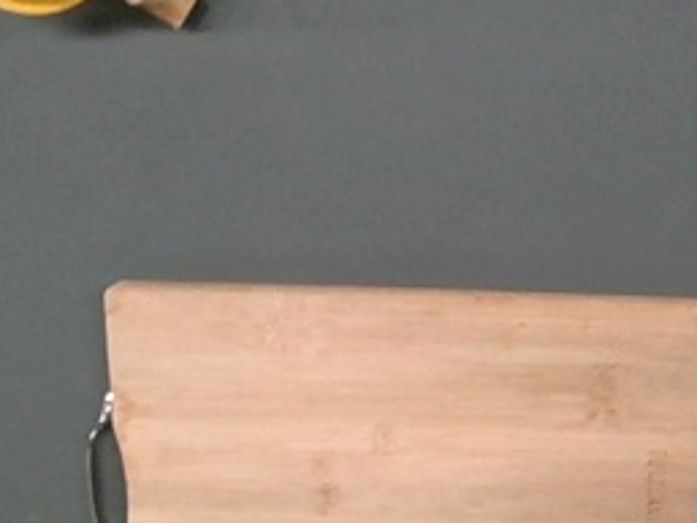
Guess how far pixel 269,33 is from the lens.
573mm

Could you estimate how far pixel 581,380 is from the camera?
565mm

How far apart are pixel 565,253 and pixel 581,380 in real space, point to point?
71mm

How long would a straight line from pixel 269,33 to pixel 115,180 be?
117mm

